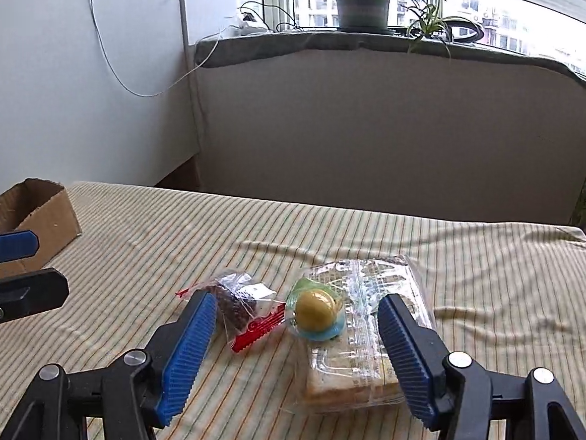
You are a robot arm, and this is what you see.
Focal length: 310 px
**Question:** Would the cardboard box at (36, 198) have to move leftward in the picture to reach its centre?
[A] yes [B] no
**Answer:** B

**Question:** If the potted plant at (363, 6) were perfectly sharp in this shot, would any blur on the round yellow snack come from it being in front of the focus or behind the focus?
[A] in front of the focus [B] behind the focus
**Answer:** A

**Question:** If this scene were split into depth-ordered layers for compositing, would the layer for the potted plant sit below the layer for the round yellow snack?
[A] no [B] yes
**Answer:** B

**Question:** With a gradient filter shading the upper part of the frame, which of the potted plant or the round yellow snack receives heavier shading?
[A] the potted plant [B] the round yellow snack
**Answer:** A

